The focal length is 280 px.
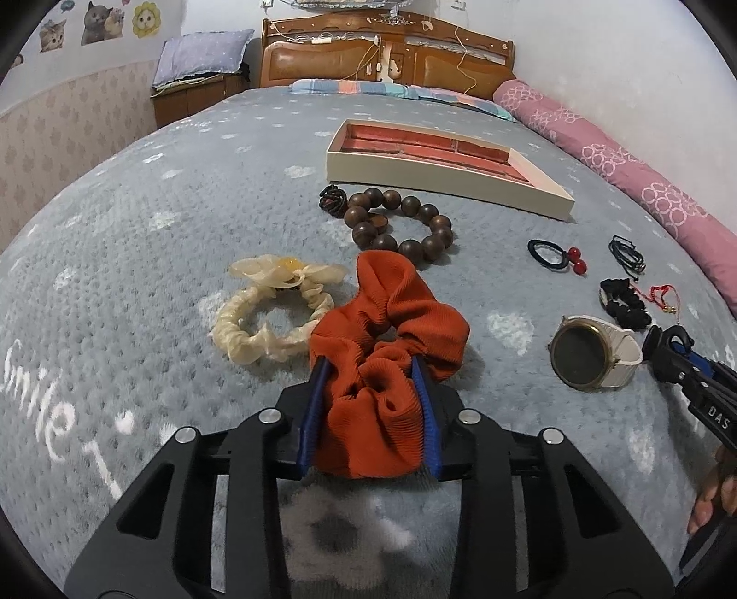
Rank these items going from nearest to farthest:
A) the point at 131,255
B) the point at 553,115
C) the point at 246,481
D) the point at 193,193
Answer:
the point at 246,481, the point at 131,255, the point at 193,193, the point at 553,115

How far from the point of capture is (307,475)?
9.8cm

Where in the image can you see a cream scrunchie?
[272, 314]

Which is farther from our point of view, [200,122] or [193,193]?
[200,122]

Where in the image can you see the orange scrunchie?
[392, 332]

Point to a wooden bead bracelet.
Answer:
(395,226)

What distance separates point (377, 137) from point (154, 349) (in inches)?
19.21

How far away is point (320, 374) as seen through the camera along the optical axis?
0.102 m

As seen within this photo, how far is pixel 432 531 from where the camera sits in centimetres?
8.2

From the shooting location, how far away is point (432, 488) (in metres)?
0.097

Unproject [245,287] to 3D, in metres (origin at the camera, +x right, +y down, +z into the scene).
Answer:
(-0.083, -0.004, 0.179)

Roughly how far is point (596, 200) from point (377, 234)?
54.7 cm

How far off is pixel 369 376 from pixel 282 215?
0.641ft

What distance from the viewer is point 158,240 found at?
204 millimetres

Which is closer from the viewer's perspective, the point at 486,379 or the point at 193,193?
the point at 486,379

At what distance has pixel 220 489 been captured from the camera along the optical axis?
8.5 cm

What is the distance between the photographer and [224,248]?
0.206 m

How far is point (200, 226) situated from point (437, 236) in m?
0.211

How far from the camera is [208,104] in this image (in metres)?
1.286

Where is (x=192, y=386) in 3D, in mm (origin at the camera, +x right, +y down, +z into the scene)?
(-90, 48, 120)
